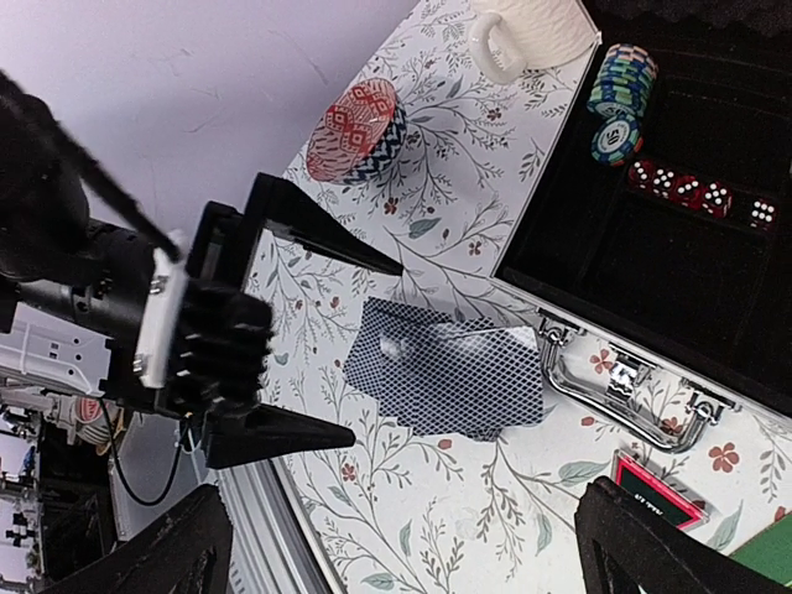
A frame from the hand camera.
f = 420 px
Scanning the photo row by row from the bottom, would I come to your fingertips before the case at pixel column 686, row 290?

Yes.

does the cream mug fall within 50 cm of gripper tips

Yes

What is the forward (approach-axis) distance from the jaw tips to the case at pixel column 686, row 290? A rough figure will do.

It's 12 cm.

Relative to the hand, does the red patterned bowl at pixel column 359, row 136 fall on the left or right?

Looks like left.

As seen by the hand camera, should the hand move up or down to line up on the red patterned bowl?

Camera frame says up.

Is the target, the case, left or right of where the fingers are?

It's right for the case.

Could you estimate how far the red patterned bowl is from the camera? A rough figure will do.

It's 43 cm away.

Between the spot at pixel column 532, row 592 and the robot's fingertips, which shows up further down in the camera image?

The spot at pixel column 532, row 592 is further down in the camera image.

